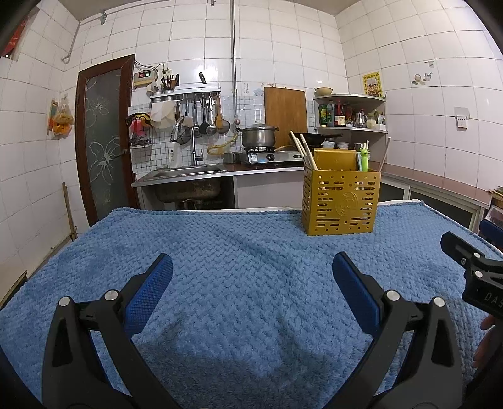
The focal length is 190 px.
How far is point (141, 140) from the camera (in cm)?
129.3
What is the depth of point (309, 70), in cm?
163.7
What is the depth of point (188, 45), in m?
1.28
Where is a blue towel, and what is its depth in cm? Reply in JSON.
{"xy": [252, 322], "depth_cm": 18.1}
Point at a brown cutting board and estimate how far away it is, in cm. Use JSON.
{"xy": [285, 105], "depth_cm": 165.7}
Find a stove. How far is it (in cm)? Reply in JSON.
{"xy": [252, 156], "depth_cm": 120.7}
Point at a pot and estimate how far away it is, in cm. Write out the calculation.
Position in the image: (259, 135)
Edge pixels: (257, 123), (258, 147)
Apparent size = √((258 - 257)² + (147 - 123)²) = 24 px
True size ≈ 16.6 cm
Depth = focal length · true size / apparent size = 190 · 16.6 / 24 = 131.4 cm
